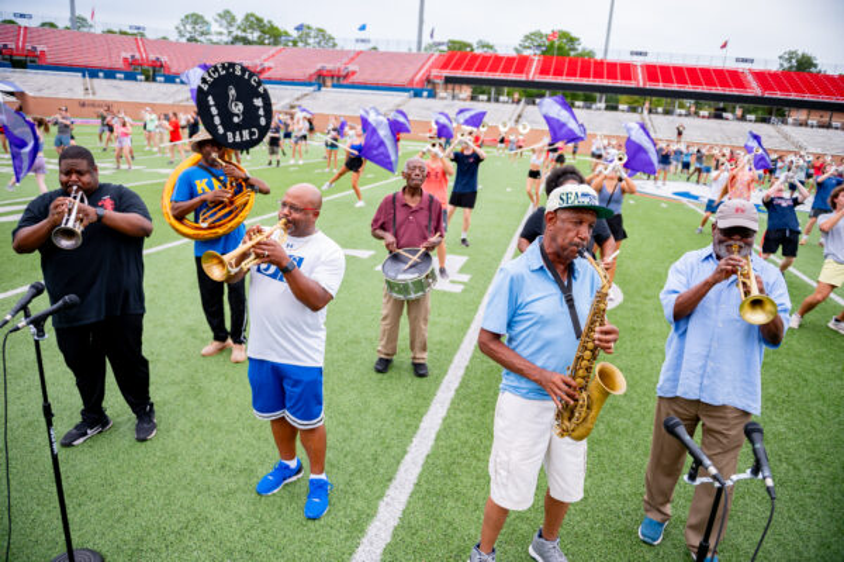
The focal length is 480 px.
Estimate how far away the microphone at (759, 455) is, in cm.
199.5
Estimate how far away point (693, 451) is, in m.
2.045
